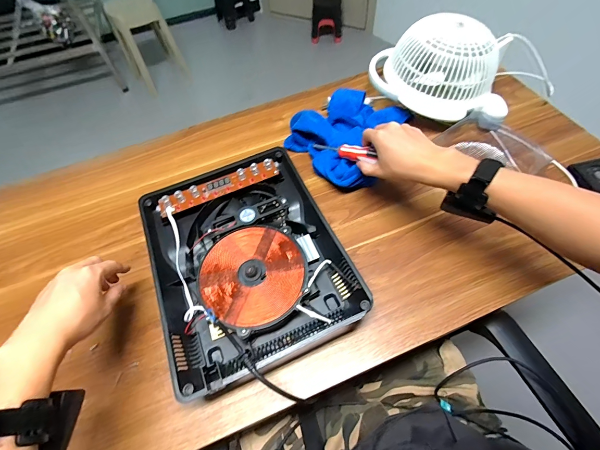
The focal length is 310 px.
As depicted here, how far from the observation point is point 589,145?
60.1 centimetres

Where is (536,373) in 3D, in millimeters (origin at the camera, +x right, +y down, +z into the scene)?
(359, 226, 471)

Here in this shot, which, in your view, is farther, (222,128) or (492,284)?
(222,128)

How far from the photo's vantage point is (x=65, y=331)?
1.058 feet

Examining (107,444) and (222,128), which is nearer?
(107,444)

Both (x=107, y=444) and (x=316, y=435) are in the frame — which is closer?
(x=107, y=444)

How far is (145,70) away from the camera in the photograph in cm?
192.8

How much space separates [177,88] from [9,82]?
991 mm

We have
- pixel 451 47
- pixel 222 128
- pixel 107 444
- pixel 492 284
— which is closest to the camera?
pixel 107 444

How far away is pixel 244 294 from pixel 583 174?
0.64m

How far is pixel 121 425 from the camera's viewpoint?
16.15 inches

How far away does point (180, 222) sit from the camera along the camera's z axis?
54.1cm

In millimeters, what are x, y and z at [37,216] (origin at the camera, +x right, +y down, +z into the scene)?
(-524, -16, 620)

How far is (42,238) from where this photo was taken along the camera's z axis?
59.2cm

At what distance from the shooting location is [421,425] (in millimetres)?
500

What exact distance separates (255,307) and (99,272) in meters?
0.20

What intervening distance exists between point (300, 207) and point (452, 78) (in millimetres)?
397

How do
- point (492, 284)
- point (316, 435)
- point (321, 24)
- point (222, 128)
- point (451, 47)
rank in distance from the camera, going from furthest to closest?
point (321, 24) → point (222, 128) → point (451, 47) → point (316, 435) → point (492, 284)

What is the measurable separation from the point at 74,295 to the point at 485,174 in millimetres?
499

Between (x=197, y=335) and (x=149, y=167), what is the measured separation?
0.40m

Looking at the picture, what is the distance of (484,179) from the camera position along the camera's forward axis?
0.37m

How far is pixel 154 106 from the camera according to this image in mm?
2079

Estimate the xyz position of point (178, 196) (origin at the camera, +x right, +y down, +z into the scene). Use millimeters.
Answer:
(-206, -49, 526)
